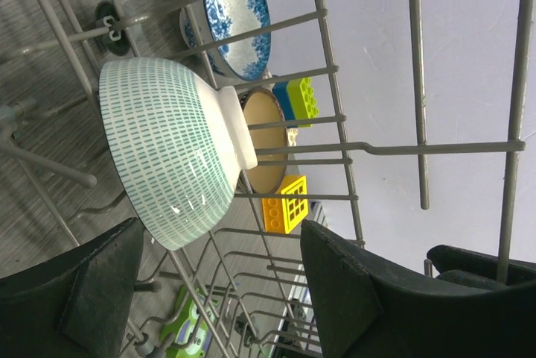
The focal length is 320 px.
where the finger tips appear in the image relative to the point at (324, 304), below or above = above
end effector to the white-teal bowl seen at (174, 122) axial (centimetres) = 3
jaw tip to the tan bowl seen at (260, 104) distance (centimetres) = 22
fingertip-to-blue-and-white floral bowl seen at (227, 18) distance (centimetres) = 27
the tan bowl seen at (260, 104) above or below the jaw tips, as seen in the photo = above
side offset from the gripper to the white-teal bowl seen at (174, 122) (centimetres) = 2 to the left
